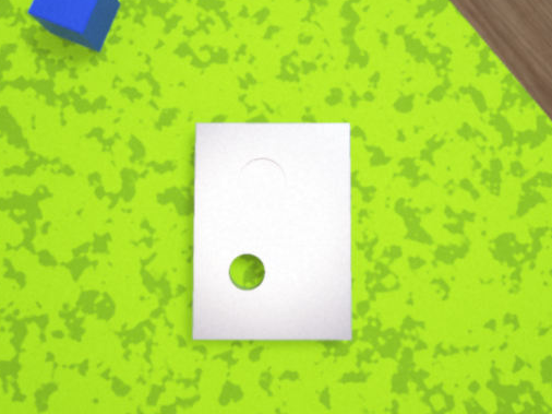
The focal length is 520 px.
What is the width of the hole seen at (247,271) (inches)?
0.7
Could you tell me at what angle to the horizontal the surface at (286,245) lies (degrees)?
0
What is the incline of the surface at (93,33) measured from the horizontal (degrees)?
90
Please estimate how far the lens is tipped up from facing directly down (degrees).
2
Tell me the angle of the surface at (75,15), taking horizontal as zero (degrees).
0
